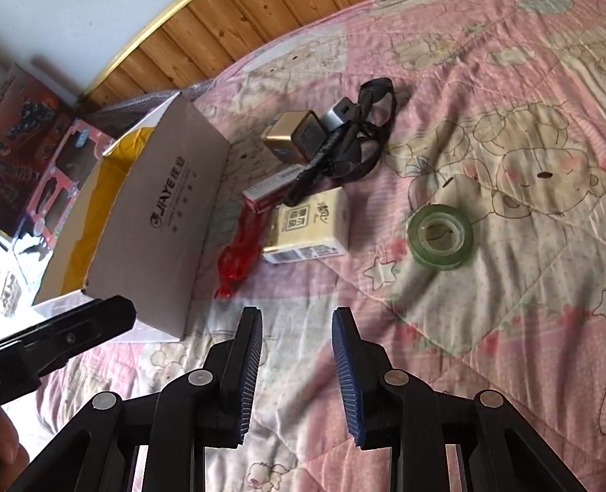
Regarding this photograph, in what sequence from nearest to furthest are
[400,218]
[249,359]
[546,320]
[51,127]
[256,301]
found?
[249,359] < [546,320] < [400,218] < [256,301] < [51,127]

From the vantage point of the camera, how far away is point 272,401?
0.735 feet

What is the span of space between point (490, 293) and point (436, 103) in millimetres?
212

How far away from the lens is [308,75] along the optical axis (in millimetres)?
469

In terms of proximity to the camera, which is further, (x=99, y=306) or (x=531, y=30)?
(x=531, y=30)

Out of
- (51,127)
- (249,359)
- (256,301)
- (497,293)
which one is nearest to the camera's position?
(249,359)

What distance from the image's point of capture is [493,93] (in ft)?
0.85

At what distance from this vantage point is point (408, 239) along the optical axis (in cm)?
22.1

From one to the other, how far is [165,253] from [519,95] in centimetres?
40.5

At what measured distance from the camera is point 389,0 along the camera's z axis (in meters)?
0.47

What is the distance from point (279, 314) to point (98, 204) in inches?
16.04

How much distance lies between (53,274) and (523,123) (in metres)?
0.61

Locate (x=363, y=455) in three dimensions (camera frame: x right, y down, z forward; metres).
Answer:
(0.040, 0.134, 0.172)

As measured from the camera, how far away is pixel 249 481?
0.642 ft

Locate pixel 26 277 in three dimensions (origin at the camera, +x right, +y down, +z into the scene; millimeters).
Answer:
(-735, 95, 618)

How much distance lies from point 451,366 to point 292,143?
10.02 inches

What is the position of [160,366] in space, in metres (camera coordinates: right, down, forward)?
(-0.153, 0.133, 0.308)

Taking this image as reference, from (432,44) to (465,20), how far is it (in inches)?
3.55

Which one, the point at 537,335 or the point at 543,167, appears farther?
the point at 543,167

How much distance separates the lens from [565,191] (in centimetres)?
17.9

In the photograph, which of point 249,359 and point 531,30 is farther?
point 531,30

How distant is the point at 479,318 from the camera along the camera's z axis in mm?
181

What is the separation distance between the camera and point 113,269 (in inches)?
10.08
